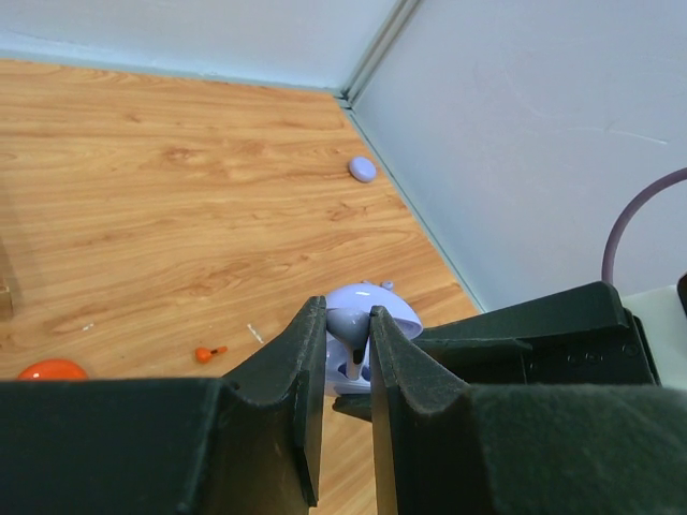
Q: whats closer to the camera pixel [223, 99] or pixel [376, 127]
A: pixel [223, 99]
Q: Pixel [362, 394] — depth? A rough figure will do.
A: about 18 centimetres
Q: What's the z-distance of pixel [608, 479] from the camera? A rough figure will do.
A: about 3 centimetres
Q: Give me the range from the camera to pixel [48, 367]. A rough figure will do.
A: about 32 centimetres
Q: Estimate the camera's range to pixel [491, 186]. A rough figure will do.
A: about 73 centimetres
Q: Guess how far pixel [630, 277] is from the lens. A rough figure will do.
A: about 60 centimetres
